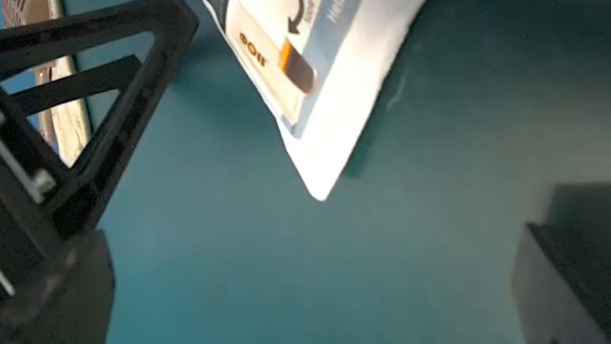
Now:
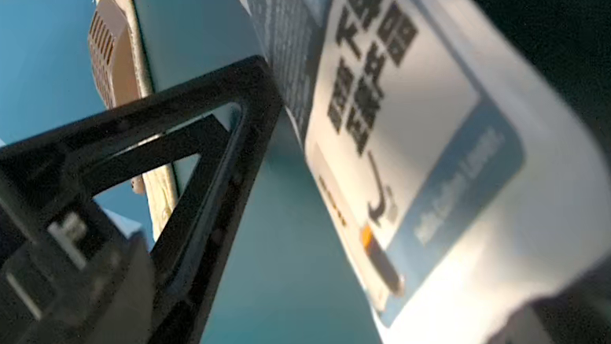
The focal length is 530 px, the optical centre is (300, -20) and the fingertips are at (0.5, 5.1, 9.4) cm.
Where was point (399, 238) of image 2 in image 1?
[314, 32]
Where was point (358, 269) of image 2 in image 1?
[274, 98]
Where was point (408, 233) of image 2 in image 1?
[322, 21]
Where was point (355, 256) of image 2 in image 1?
[272, 86]
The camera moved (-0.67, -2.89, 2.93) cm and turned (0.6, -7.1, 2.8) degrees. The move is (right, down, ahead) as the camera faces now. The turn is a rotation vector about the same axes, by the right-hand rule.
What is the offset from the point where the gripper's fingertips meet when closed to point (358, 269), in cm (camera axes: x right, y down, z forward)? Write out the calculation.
Match in image 1: (274, 98)
Lens distortion: small
With the camera's turn undone = (274, 98) rotated by (-0.6, 7.1, -2.8) degrees = (346, 104)
Disparity in y = 104 - 269 = -165 px
Pixels from centre = 104 - (-20) = 124 px
Depth = (focal length × move down - pixels from centre × move ahead) / disparity = (530 × (-2.89) - 124 × 2.93) / (-165) = (-1531.7 - 363.32) / (-165) = -1895.02 / (-165) = 11.5 cm
Right of the camera ≈ 1.3 cm
Down from the camera ≈ 5.9 cm
Offset = (right, down, depth) - fingertips = (1.3, 5.9, 11.5) - (0.5, 5.1, 9.4) = (0.8, 0.8, 2.1) cm
Between the fingers? no
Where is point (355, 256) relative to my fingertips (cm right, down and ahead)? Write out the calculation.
Match in image 1: (272, 86)
Lens distortion: small
With the camera's turn undone = (272, 86) rotated by (-0.6, 7.1, -2.8) degrees = (343, 92)
Disparity in y = 92 - 256 = -164 px
Pixels from centre = 92 - (-20) = 112 px
Depth = (focal length × move down - pixels from centre × move ahead) / disparity = (530 × (-2.89) - 112 × 2.93) / (-164) = (-1531.7 - 328.16) / (-164) = -1859.86 / (-164) = 11.3 cm
Right of the camera ≈ 1.2 cm
Down from the camera ≈ 5.5 cm
Offset = (right, down, depth) - fingertips = (1.2, 5.5, 11.3) - (0.5, 5.1, 9.4) = (0.7, 0.4, 1.9) cm
Between the fingers? maybe
